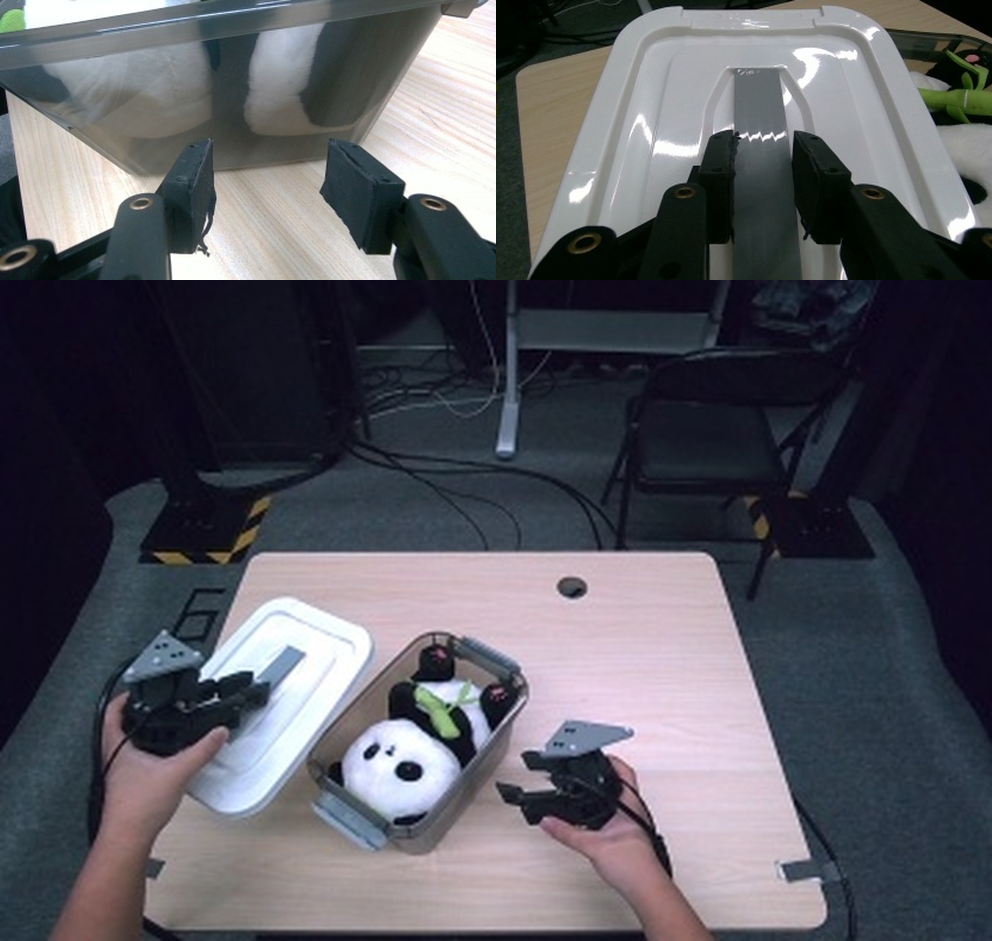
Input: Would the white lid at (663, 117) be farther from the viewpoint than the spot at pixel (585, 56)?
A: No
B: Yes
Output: A: No
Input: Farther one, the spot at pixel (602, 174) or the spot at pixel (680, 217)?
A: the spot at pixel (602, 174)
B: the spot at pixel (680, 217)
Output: A: the spot at pixel (602, 174)
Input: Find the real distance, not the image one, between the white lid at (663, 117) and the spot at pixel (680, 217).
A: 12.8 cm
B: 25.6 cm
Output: A: 12.8 cm
